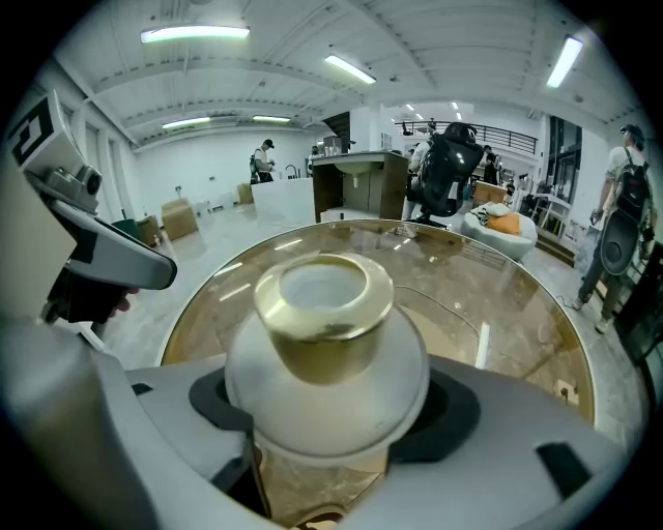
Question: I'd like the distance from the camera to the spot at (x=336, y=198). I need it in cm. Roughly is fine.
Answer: 171 cm or so.

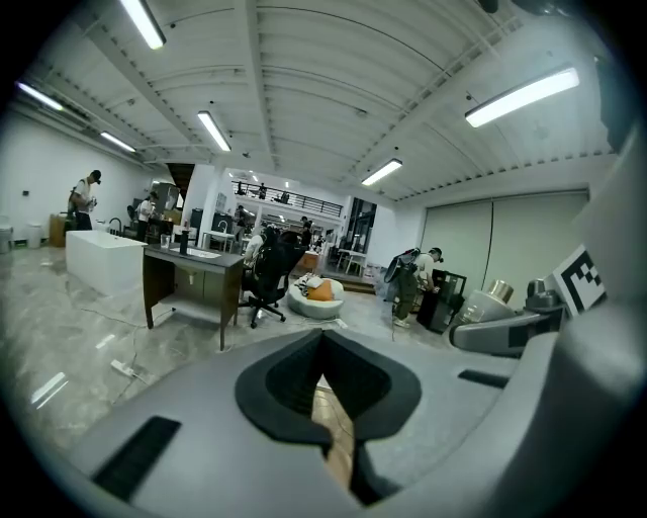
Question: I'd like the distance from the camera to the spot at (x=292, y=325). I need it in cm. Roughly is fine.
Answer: 170 cm or so.

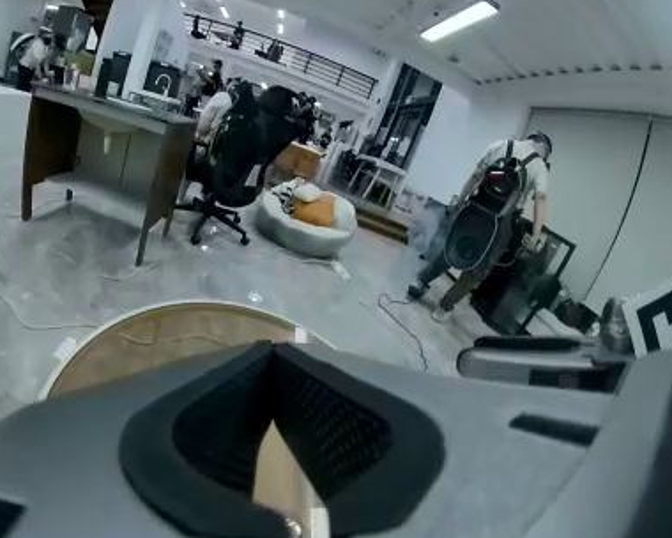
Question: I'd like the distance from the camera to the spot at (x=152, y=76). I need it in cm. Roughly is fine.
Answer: 265 cm or so.

